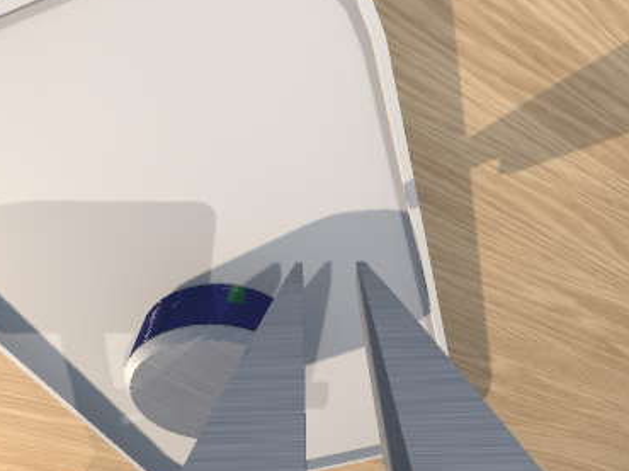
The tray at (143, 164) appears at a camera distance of 15.4 cm.
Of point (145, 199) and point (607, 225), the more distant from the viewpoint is point (607, 225).
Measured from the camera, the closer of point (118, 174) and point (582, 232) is point (118, 174).
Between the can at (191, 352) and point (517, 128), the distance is 16.4 cm.
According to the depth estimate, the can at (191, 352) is 16.7 cm from the camera.
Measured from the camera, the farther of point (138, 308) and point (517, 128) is point (138, 308).
